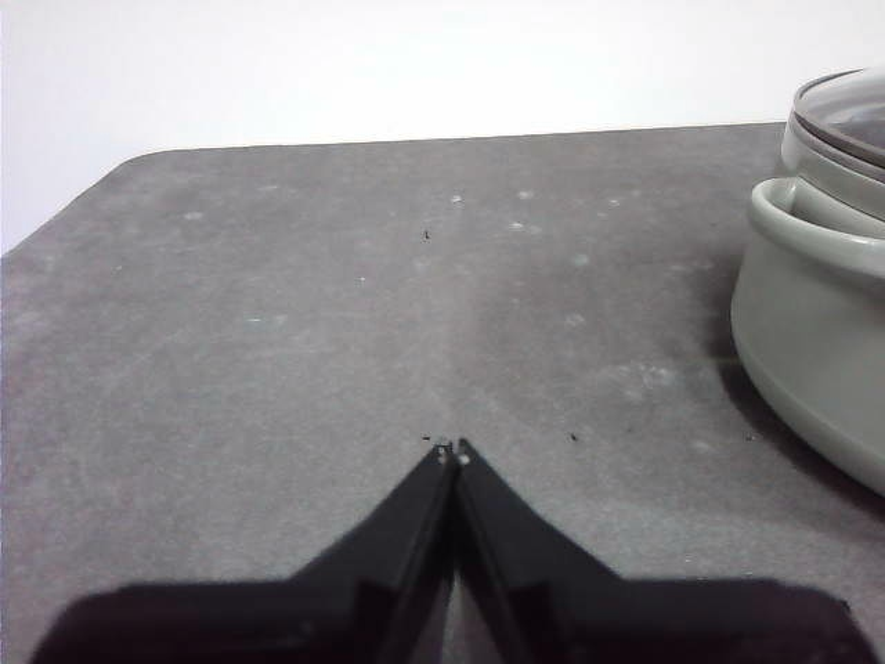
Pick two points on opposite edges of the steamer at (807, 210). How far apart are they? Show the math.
True size ≈ 17.2 cm
Endpoints: (807, 83), (807, 443)
Apparent size = 443 - 83 = 360 px
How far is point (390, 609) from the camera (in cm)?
6.9
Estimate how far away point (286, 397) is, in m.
0.34
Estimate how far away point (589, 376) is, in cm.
34.7
